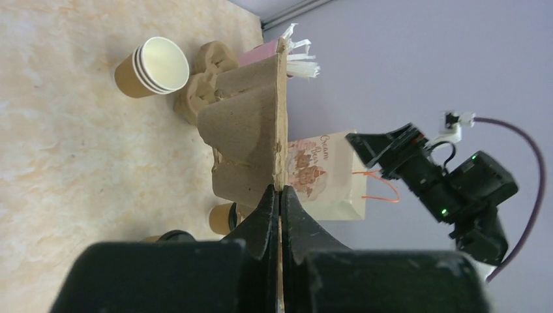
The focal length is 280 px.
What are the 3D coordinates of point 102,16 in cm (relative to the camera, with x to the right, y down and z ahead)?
(-32.1, -25.2, 50.1)

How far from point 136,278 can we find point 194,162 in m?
0.630

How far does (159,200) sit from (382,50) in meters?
0.728

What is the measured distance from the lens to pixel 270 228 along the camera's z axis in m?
0.090

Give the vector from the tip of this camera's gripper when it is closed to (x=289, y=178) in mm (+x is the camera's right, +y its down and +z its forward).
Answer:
(25, 42, 651)

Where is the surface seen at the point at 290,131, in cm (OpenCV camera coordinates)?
(3.4, -9.1, 101.7)

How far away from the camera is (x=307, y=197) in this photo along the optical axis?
73.4cm

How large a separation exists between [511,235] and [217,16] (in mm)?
968

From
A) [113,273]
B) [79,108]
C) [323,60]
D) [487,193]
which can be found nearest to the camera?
[113,273]

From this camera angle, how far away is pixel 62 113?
1.411 feet

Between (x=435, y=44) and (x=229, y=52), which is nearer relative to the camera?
(x=229, y=52)

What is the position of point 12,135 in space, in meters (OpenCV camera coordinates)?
(-0.364, -0.029, 0.378)

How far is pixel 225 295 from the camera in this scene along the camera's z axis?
30 millimetres

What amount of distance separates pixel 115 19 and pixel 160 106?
17.6 cm

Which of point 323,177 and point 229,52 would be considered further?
point 323,177

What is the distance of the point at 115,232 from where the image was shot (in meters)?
0.470

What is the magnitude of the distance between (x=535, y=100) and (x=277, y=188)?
82.5cm

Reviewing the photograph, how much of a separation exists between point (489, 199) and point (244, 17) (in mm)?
803

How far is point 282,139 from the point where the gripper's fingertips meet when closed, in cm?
2.9

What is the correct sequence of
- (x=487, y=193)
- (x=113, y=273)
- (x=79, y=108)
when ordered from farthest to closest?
1. (x=79, y=108)
2. (x=487, y=193)
3. (x=113, y=273)

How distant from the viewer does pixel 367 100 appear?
870 mm

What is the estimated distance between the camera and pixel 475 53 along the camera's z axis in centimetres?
71.8

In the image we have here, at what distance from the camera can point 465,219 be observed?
42.7 cm

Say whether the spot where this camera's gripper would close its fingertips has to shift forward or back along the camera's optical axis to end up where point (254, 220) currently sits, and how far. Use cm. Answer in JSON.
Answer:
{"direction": "back", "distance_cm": 5.3}

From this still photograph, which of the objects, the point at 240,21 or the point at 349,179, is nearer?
the point at 349,179

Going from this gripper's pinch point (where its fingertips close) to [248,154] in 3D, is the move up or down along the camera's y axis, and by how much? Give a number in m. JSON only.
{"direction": "up", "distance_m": 0.021}

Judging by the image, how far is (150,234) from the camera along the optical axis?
1.717 ft
